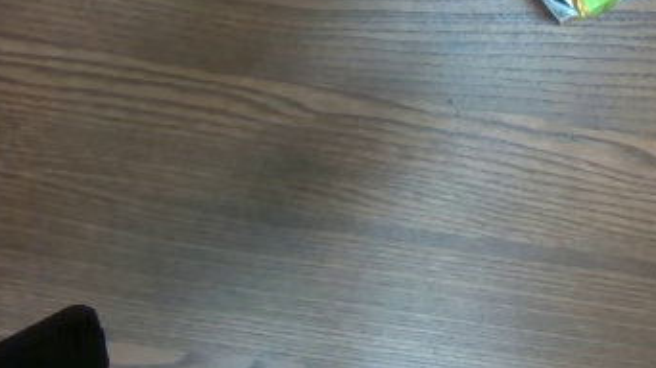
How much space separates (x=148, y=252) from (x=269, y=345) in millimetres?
87

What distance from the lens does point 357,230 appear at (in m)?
0.360

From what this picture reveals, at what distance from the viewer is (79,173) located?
0.363 meters

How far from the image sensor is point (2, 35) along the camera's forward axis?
347 millimetres

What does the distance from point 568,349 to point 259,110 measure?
23.2 centimetres

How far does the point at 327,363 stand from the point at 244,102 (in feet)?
0.525

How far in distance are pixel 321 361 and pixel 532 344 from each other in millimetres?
126

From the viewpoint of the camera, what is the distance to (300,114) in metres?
0.345

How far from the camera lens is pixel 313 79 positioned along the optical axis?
13.40 inches

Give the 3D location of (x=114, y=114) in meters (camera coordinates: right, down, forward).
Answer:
(-0.113, -0.039, 0.353)

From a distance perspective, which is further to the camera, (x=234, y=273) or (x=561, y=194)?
(x=234, y=273)

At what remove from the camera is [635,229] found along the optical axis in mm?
348

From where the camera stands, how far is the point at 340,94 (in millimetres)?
341

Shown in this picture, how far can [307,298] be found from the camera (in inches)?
14.66

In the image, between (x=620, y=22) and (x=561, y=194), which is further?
(x=561, y=194)

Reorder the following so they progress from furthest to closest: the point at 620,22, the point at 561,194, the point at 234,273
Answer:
the point at 234,273 → the point at 561,194 → the point at 620,22

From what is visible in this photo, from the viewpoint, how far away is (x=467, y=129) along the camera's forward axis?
341 mm

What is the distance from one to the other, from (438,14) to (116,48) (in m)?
0.172

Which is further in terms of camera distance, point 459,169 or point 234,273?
point 234,273

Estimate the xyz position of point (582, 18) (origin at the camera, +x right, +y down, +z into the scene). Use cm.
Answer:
(14.0, -9.1, 32.1)

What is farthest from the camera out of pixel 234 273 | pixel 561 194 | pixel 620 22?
pixel 234 273

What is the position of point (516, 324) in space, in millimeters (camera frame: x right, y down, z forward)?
(113, 84, 368)

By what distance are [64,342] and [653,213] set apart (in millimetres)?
337
